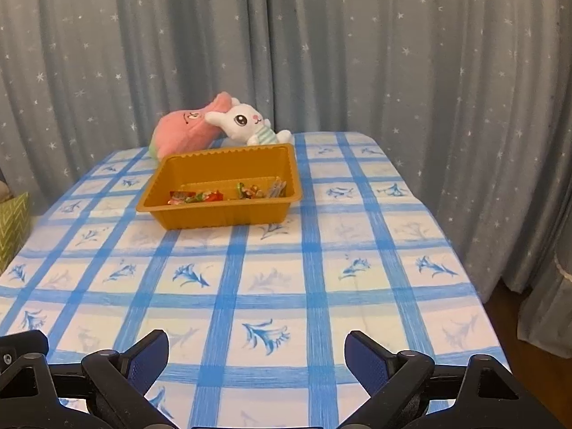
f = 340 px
Operator: 70 centimeters wide hole, the orange tray at x=213, y=170 pass or not
Robot: yes
Operator: How far into the scene is the pink plush at x=181, y=131, counting from the camera?
Robot: The camera sees the pink plush at x=181, y=131 at a depth of 73.2 centimeters.
